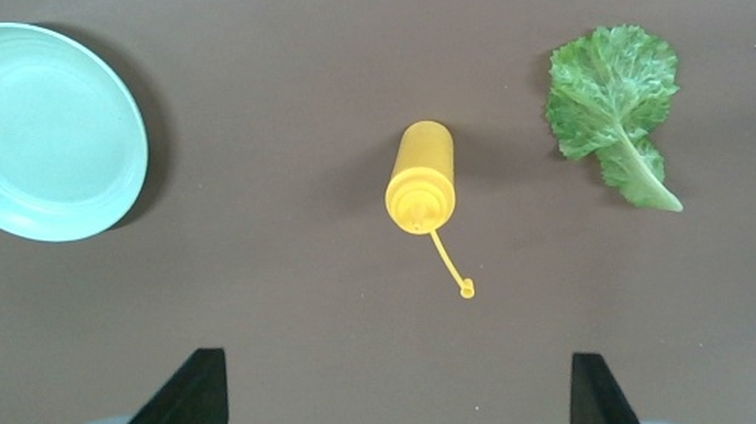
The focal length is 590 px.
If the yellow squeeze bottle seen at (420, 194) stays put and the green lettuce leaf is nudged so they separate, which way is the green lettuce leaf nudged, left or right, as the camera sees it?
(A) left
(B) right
B
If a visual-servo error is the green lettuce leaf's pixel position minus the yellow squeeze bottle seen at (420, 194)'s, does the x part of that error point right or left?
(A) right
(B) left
A
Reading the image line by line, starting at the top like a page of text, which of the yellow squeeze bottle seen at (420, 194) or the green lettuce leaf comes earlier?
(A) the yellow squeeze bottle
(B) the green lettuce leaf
B
